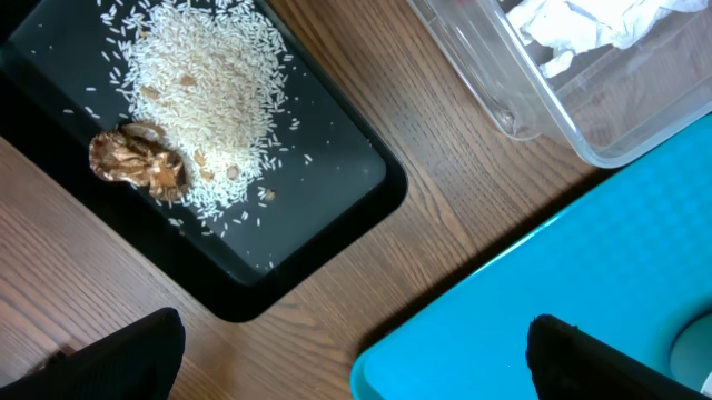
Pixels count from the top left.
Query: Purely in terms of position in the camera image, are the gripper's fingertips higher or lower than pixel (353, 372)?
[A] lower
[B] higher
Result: B
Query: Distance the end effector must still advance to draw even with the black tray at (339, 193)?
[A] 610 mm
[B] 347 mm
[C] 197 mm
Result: C
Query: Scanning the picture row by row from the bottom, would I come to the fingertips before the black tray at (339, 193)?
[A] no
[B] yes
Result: B
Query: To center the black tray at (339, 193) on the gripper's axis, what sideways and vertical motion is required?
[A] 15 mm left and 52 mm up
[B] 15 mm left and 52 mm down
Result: B
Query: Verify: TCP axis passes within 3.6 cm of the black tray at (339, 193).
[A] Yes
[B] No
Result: B
